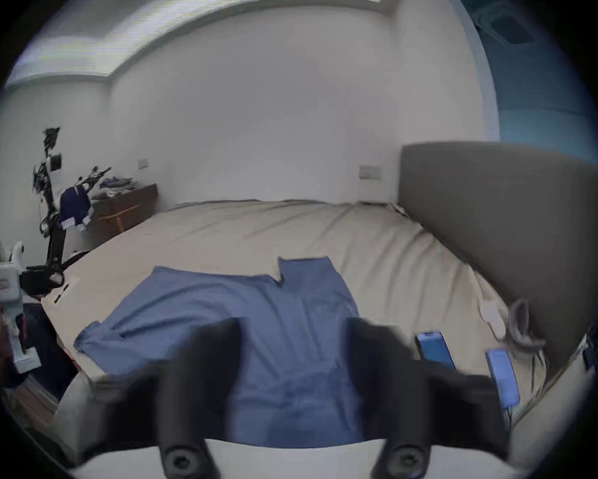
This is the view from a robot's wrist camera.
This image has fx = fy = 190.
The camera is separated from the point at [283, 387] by 24.2 centimeters.
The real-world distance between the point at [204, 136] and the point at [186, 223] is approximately 84.7 centimeters.
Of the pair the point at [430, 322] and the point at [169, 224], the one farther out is the point at [169, 224].
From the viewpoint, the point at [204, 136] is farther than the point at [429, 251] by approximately 62.5 centimeters.
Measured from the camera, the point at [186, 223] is 99.5 centimeters away.
